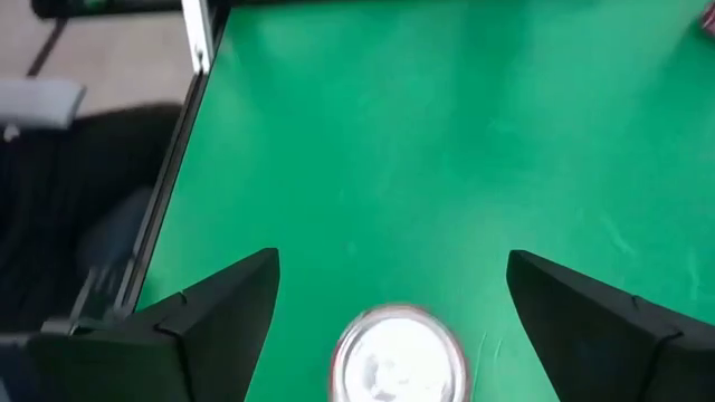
Who's farther from the camera here, the point at (409, 132) or the point at (190, 300)?
A) the point at (190, 300)
B) the point at (409, 132)
-> B
closer to camera: the point at (216, 382) or the point at (626, 144)?
A) the point at (216, 382)
B) the point at (626, 144)
-> A
Camera-to-point at (425, 290) range?
A) 11.1 inches
B) 5.4 inches
C) 1.3 inches
D) 2.6 inches
-> A
the depth at the point at (617, 153)?
A) 24.8 inches
B) 12.4 inches
C) 49.4 inches
D) 6.2 inches
-> B
The point at (385, 155) — depth?
A) 6.4 inches
B) 3.0 inches
C) 13.5 inches
-> C
